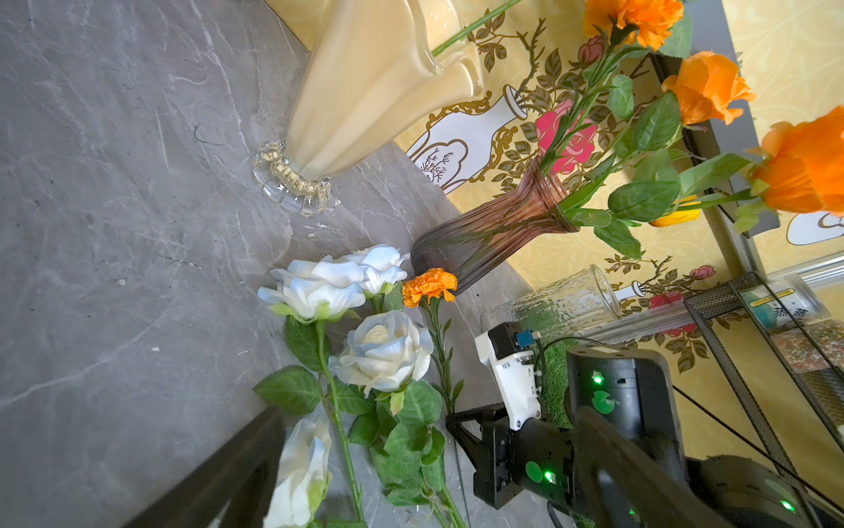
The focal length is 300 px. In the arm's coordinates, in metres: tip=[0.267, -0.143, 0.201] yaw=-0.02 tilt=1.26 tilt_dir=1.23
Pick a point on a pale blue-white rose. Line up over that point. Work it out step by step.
Pale blue-white rose: at (385, 358)
Going straight down, the gripper lands at: (227, 464)
Gap right in the picture ≈ 0.065 m
Gap up in the picture ≈ 0.064 m
Picture right, in the arm's axes = (cos(yaw), sin(yaw)) = (cos(-0.02), sin(-0.02)) = (1.000, -0.020)
Picture up, in the arm's axes = (-sin(yaw), cos(yaw)) = (0.020, 1.000)
Move = gap right × picture right + gap up × picture up = 0.065 × (1.000, -0.020) + 0.064 × (0.020, 1.000) = (0.066, 0.063) m
Goal = tip + move = (0.267, -0.143) + (0.066, 0.063) = (0.333, -0.080) m
Distance to move = √(0.066² + 0.063²) = 0.091 m
Lined up before moving (within 0.02 m)? 0.091 ≥ 0.02, so no
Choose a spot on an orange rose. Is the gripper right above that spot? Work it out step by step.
Orange rose: at (707, 85)
Going straight down, the gripper lands at: (227, 464)
Gap right in the picture ≈ 0.217 m
Gap up in the picture ≈ 0.284 m
Picture right, in the arm's axes = (cos(yaw), sin(yaw)) = (cos(-0.02), sin(-0.02)) = (1.000, -0.020)
Picture up, in the arm's axes = (-sin(yaw), cos(yaw)) = (0.020, 1.000)
Move = gap right × picture right + gap up × picture up = 0.217 × (1.000, -0.020) + 0.284 × (0.020, 1.000) = (0.223, 0.280) m
Goal = tip + move = (0.267, -0.143) + (0.223, 0.280) = (0.490, 0.137) m
Distance to move = √(0.223² + 0.280²) = 0.358 m
Lined up (within 0.02 m)? 0.358 ≥ 0.02, so no
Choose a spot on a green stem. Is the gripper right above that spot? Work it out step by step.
Green stem: at (321, 323)
Going straight down, the gripper lands at: (227, 464)
Gap right in the picture ≈ 0.034 m
Gap up in the picture ≈ 0.103 m
Picture right, in the arm's axes = (cos(yaw), sin(yaw)) = (cos(-0.02), sin(-0.02)) = (1.000, -0.020)
Picture up, in the arm's axes = (-sin(yaw), cos(yaw)) = (0.020, 1.000)
Move = gap right × picture right + gap up × picture up = 0.034 × (1.000, -0.020) + 0.103 × (0.020, 1.000) = (0.036, 0.102) m
Goal = tip + move = (0.267, -0.143) + (0.036, 0.102) = (0.303, -0.041) m
Distance to move = √(0.036² + 0.102²) = 0.108 m
Lined up (within 0.02 m)? 0.108 ≥ 0.02, so no
